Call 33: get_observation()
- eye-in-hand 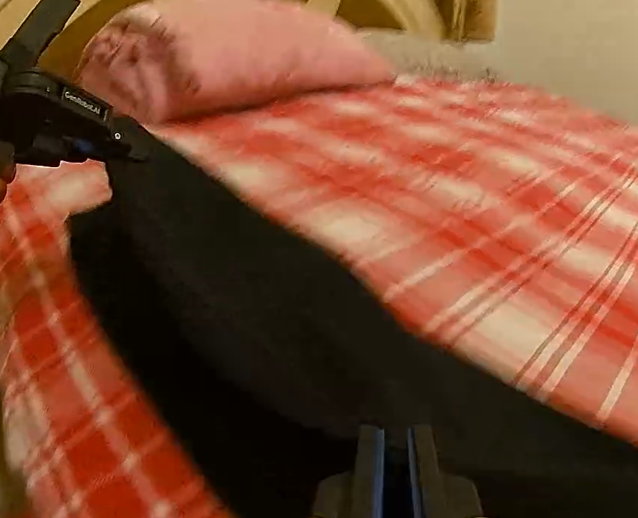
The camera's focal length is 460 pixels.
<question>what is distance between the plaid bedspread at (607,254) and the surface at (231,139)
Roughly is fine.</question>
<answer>That's roughly 460 millimetres.</answer>
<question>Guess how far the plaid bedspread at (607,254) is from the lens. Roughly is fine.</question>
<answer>Roughly 370 millimetres from the viewpoint.</answer>
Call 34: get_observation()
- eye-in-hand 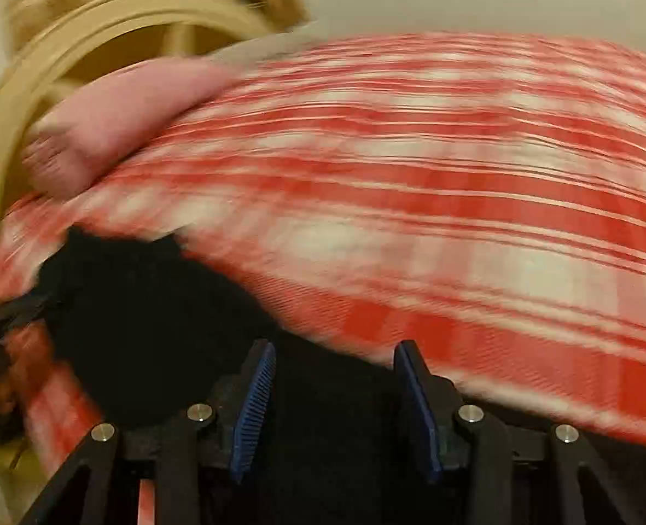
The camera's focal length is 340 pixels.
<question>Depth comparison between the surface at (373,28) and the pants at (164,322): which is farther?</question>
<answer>I think the surface at (373,28).</answer>
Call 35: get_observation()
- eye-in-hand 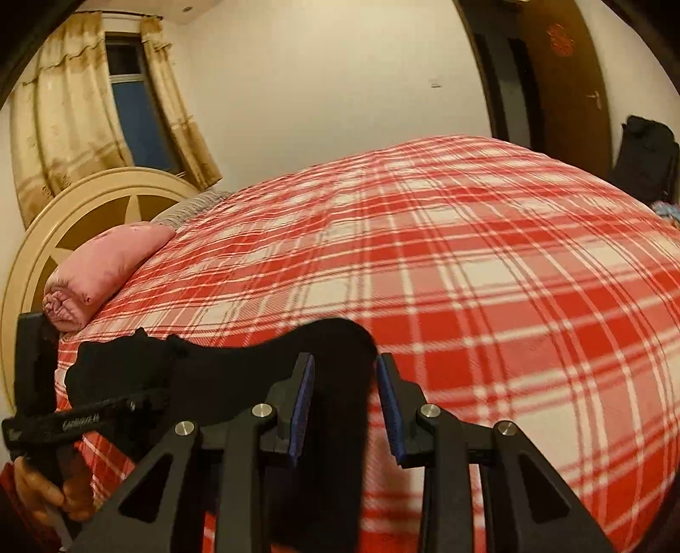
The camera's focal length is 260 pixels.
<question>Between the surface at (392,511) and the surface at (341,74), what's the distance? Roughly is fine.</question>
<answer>About 1954 millimetres apart.</answer>
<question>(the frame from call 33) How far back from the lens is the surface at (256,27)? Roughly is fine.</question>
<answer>669 millimetres from the camera.</answer>
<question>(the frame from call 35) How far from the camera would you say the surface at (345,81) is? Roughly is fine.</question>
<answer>It's 1308 millimetres away.</answer>
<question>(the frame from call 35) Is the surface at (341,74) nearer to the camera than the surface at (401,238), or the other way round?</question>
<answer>the surface at (401,238)</answer>
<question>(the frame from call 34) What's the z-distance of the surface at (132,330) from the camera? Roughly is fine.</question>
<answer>Looks like 193 millimetres.</answer>
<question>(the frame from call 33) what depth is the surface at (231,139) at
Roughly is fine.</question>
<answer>Somewhere near 581 millimetres.</answer>
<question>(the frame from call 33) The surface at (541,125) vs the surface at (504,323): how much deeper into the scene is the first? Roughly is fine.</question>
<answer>Approximately 503 millimetres.</answer>
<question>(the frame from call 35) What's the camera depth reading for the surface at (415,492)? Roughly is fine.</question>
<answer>It's about 106 millimetres away.</answer>
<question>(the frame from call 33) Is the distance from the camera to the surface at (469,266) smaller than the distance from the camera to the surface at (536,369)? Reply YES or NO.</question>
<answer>NO</answer>
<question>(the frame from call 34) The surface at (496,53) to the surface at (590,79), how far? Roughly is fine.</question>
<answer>It's about 231 millimetres.</answer>
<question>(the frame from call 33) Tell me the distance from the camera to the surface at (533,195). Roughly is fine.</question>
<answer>Around 469 millimetres.</answer>
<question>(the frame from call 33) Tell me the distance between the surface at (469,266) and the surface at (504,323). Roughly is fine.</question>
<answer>Looks like 65 millimetres.</answer>
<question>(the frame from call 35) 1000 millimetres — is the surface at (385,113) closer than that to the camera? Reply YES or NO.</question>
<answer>NO</answer>
